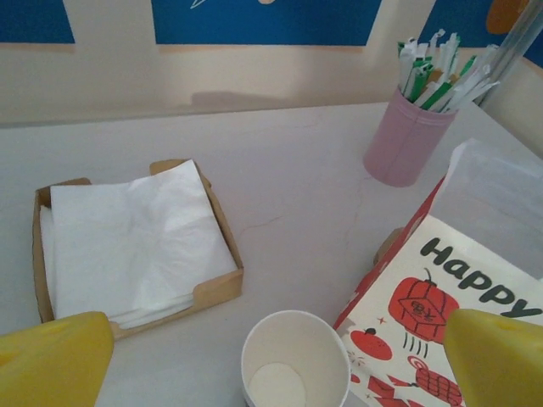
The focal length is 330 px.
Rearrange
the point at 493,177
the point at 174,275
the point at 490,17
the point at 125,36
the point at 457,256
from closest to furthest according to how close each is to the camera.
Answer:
the point at 457,256, the point at 493,177, the point at 174,275, the point at 125,36, the point at 490,17

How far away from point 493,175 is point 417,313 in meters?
0.130

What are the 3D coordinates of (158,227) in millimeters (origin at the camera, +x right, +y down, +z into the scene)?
(-152, 33, 445)

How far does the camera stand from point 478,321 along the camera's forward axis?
80 millimetres

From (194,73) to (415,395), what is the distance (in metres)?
0.602

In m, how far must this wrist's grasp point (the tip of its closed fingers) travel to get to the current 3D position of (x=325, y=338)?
0.217

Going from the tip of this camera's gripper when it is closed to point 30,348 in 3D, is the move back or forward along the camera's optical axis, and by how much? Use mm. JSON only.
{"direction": "back", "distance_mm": 24}

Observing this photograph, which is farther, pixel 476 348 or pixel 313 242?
pixel 313 242

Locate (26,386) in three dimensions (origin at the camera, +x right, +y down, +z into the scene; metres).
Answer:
(-0.048, 0.036, 0.064)

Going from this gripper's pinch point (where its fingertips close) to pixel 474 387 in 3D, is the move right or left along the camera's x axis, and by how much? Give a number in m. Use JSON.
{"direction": "right", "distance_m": 0.048}

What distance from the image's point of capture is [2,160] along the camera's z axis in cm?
51.7

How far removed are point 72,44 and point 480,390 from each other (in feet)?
2.165

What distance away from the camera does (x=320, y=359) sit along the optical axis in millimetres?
305

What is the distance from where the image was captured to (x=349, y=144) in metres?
0.672

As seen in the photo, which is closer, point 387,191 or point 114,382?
point 114,382

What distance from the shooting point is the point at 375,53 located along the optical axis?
0.714 meters

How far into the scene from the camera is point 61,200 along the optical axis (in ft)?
1.414

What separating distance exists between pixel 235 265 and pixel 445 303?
0.844ft

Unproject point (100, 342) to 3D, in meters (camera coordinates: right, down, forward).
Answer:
(-0.046, 0.038, 0.089)

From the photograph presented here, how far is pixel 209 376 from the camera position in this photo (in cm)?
36.0

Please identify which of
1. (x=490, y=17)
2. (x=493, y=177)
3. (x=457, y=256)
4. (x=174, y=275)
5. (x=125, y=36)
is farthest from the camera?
(x=490, y=17)

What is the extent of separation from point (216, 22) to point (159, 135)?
22.2 centimetres

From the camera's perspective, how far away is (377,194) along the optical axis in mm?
587

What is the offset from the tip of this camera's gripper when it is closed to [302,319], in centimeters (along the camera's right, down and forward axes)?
(2.5, 6.6, 19.7)

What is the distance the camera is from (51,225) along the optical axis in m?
0.416

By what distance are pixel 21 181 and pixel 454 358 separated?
0.594 meters

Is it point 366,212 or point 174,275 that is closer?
point 174,275
